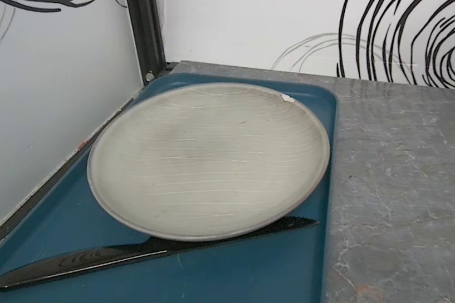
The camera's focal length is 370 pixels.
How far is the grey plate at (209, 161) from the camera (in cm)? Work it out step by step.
Physical size ≈ 19.8 cm
Opposite edges: (87, 177), (330, 146)
Size in pixels = sqrt((330 - 87)^2 + (177 - 146)^2) = 245 px
Depth = focal length * physical size / size in pixels = 370 * 19.8 / 245 = 29.9 cm
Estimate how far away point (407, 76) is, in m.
0.493
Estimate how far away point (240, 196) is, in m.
0.290
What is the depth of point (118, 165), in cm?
31.6
